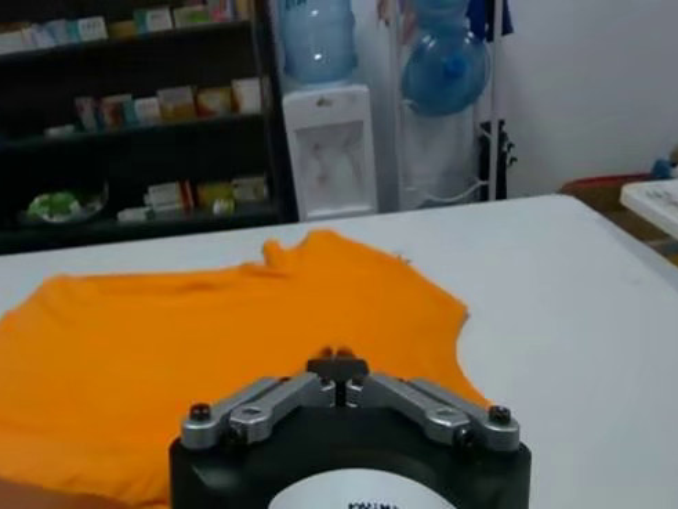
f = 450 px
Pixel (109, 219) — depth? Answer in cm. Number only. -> 191.0
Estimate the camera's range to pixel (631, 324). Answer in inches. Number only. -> 16.4
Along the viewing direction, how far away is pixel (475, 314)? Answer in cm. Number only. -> 45.4
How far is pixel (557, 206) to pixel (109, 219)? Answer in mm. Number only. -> 1810
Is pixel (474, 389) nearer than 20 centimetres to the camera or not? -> nope
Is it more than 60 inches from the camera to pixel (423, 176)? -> yep
